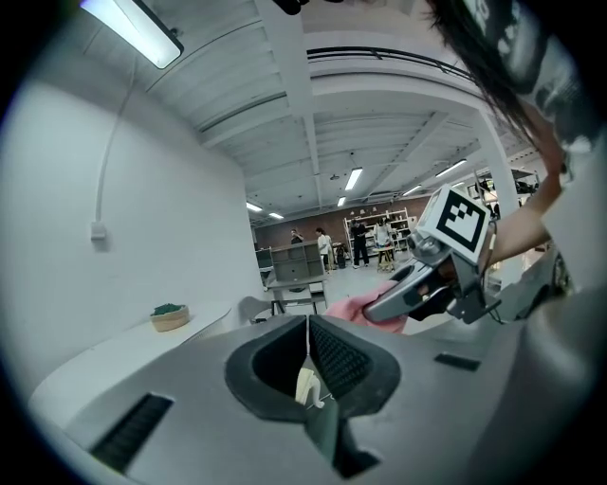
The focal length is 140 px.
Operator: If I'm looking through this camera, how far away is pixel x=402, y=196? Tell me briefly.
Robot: The scene depth at pixel x=402, y=196 is 4.42m.
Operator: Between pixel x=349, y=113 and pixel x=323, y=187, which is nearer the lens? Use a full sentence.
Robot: Between pixel x=323, y=187 and pixel x=349, y=113, the one closer to the camera is pixel x=349, y=113.
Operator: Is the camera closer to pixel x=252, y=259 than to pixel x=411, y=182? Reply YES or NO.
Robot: YES
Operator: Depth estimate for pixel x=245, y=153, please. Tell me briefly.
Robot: From the lens, pixel x=245, y=153 is about 2.03m away.
